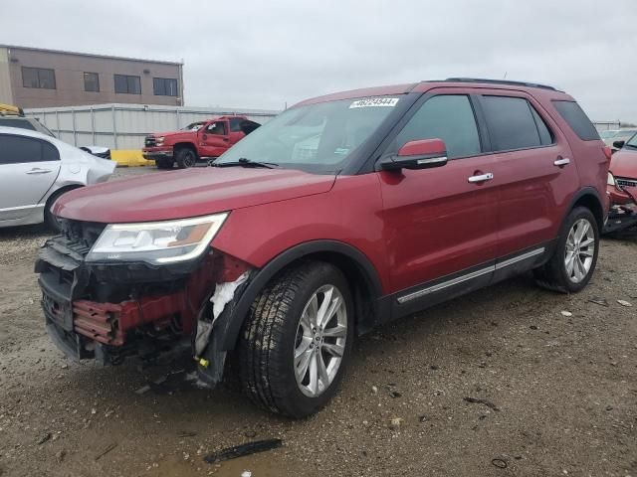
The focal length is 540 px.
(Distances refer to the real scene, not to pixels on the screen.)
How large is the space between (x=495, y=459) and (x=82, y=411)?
7.17 ft

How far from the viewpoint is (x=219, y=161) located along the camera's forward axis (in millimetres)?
3916

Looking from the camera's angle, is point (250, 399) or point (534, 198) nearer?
point (250, 399)

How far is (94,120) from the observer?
24047 mm

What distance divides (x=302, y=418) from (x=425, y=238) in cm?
131

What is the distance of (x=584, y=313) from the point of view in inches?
174

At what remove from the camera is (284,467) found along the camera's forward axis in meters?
2.47

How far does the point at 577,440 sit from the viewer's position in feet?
8.68

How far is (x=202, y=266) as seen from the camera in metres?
2.52

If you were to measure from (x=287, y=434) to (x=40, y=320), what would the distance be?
2.57 meters

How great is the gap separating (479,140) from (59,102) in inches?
1839

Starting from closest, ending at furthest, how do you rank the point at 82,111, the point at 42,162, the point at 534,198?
the point at 534,198 → the point at 42,162 → the point at 82,111

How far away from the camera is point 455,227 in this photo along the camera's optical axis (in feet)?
11.6

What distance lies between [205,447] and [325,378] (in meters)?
0.71

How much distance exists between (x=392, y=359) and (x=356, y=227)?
1.12 metres

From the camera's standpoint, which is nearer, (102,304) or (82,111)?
(102,304)

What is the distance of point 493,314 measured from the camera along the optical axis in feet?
14.4

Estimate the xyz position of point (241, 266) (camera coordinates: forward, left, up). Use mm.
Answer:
(2514, 361, -133)

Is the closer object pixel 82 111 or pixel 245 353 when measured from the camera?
pixel 245 353

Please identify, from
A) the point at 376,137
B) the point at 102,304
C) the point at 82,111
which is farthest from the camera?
the point at 82,111

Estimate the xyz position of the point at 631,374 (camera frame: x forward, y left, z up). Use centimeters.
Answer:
(335, -195, -85)

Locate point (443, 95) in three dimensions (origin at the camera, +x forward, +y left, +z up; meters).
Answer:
(3.68, -0.86, 0.98)

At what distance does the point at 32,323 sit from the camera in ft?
13.8
